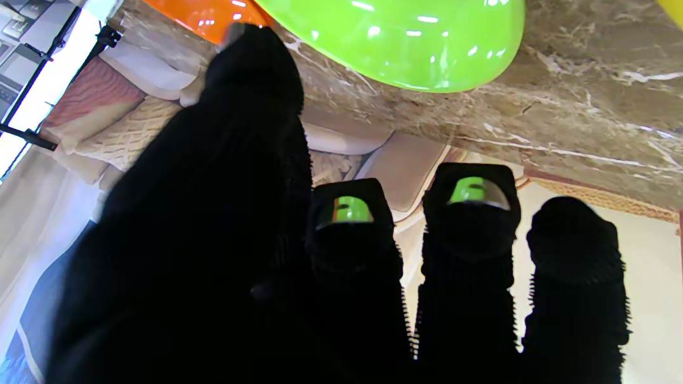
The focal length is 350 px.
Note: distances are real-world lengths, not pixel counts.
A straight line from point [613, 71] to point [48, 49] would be 211.7 centimetres long.
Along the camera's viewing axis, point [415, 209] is 40.6 centimetres out.
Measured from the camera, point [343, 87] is 42.3 centimetres away.
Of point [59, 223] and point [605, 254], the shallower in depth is point [605, 254].
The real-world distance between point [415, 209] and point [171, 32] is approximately 44.5 centimetres.
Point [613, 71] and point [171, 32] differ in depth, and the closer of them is point [613, 71].
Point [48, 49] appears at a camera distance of 160.2 centimetres.
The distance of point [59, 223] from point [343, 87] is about 65.0 centimetres.
